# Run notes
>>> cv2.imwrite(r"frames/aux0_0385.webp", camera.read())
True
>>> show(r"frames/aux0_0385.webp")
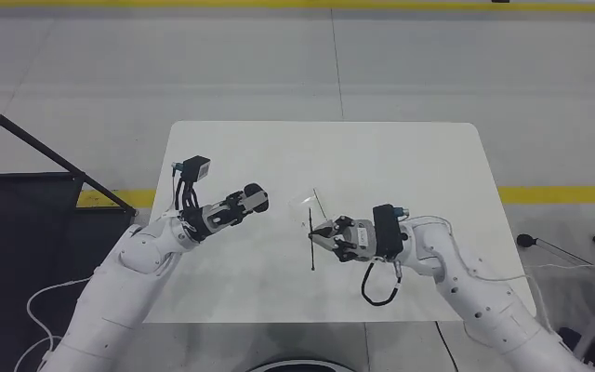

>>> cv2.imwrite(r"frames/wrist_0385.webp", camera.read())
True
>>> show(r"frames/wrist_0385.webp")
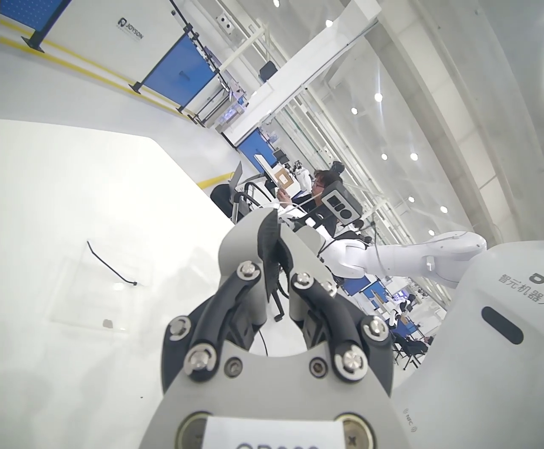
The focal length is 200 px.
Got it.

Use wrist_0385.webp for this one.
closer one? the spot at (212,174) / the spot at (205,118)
spot at (212,174)
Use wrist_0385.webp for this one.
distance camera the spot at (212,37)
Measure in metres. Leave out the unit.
4.17
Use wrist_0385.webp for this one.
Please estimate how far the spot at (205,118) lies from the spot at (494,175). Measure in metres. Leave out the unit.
5.94
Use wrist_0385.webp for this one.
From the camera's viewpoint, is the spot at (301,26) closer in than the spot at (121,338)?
no
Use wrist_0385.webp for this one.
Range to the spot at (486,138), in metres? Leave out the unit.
2.92
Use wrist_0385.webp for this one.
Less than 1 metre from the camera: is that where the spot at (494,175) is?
no
